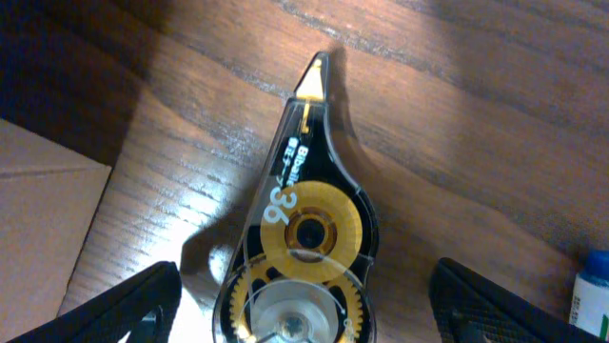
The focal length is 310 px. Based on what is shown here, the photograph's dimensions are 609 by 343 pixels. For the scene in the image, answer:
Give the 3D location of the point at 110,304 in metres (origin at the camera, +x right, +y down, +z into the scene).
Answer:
(-0.041, 0.029, 0.066)

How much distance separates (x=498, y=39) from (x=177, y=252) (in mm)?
121

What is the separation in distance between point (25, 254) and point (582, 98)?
165 mm

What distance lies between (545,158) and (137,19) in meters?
0.135

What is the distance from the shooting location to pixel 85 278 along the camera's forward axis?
105 mm

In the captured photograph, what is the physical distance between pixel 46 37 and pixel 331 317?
126mm

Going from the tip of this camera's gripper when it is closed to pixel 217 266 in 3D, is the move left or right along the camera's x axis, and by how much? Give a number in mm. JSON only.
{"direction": "left", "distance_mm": 28}

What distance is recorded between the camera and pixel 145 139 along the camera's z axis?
0.100m

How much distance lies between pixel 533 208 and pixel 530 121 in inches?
1.06

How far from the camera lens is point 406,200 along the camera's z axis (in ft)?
0.318

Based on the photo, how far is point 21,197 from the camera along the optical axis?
74 millimetres

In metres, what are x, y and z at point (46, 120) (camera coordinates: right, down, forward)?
(-0.085, -0.017, 0.102)

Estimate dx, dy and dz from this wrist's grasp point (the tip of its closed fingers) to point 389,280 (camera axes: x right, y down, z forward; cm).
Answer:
(2.9, 0.1, 0.4)

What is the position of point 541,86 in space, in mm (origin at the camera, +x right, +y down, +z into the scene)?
(73, -25, 93)

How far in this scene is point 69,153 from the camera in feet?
0.319

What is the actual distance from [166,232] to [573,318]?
0.420 feet

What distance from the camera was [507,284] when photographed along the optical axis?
0.318ft

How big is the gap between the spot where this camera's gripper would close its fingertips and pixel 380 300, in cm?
2.7

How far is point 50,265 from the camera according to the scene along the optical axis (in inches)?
3.64

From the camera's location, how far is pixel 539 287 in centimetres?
9.7

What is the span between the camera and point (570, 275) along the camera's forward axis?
0.314 ft
